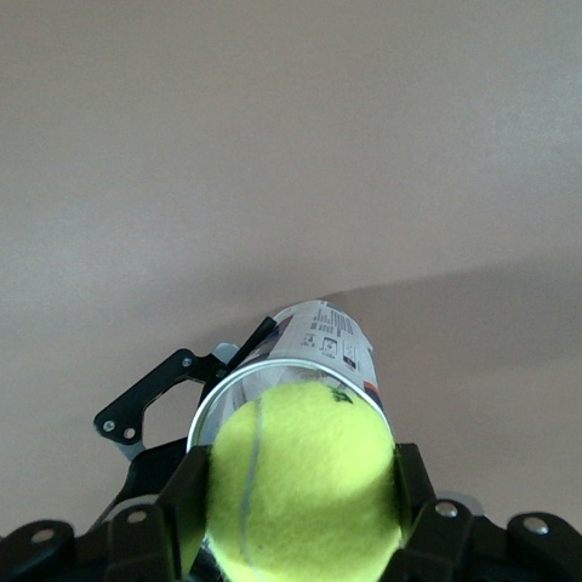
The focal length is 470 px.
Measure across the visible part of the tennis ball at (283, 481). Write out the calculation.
Physical span ≈ 5.2 cm
Edge pixels: (209, 481), (393, 481)
Apparent span = 393 − 209 = 184 px
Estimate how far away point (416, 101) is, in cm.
33.7
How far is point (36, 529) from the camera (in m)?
0.104
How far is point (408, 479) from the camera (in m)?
0.131
